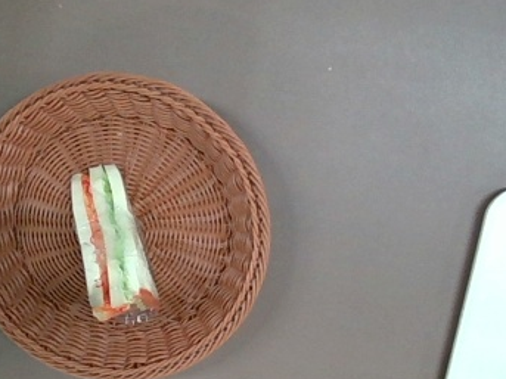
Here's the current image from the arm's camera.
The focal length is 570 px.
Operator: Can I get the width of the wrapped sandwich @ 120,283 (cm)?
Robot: A gripper closing on the wrapped sandwich @ 120,283 needs an opening of about 5.0cm.
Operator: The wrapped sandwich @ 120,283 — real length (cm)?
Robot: End to end, the wrapped sandwich @ 120,283 spans about 16.3cm.
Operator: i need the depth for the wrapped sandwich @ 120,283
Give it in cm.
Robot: The wrapped sandwich @ 120,283 is at a depth of 48.4cm.
